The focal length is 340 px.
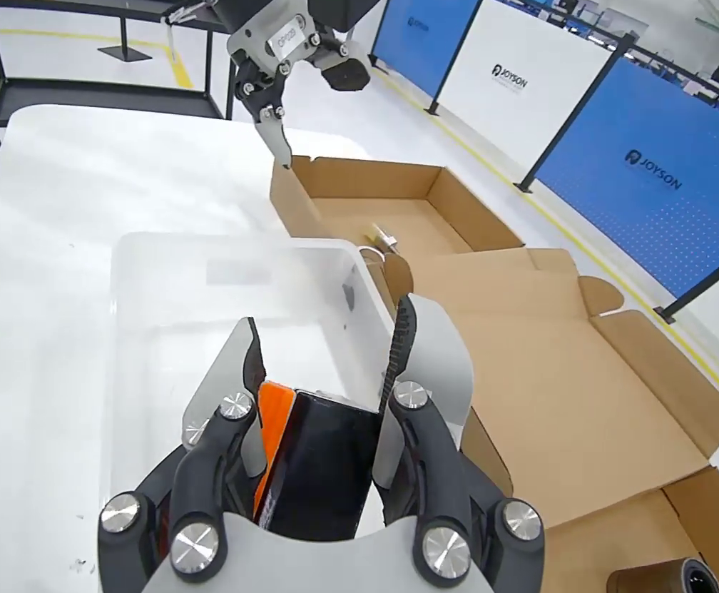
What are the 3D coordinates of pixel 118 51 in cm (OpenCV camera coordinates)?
(-186.2, -190.2, 254.0)

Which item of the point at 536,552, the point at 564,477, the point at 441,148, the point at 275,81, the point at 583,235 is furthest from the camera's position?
the point at 441,148

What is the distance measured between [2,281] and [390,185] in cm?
51.9

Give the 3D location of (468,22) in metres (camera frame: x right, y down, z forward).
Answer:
(0.911, -2.300, 2.953)

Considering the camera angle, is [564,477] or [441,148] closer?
[564,477]

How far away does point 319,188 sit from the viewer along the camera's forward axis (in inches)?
21.18

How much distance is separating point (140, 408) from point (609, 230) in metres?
2.637

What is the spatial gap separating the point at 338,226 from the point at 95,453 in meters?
0.390

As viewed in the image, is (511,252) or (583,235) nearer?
(511,252)

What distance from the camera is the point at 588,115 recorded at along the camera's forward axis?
224.8 cm

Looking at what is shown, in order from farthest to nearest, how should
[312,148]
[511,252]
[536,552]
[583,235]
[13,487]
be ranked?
[583,235] > [312,148] > [511,252] > [13,487] > [536,552]

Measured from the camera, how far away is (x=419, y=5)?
3.363 meters

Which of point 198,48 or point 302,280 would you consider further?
point 198,48

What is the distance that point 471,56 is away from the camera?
299.0 centimetres

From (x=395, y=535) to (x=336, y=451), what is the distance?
4.5 centimetres

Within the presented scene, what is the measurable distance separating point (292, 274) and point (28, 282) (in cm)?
23.9

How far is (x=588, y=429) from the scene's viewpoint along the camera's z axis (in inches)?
12.21

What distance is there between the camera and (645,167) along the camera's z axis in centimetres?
199.0

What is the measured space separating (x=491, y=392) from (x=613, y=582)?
0.196m

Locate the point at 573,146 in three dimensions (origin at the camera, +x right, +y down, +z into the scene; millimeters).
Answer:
(1409, -991, 2351)

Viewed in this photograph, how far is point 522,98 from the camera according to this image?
2662 mm

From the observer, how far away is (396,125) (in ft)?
9.481

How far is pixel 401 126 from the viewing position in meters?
2.926
